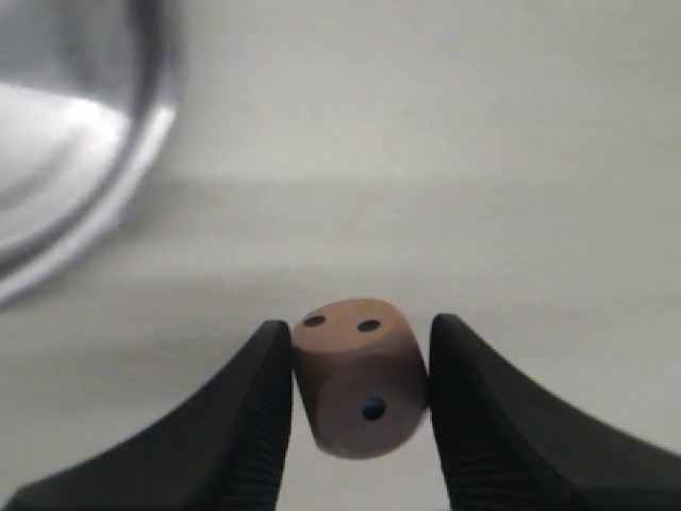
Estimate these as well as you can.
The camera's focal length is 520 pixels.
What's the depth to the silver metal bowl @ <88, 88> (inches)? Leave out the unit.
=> 8.3
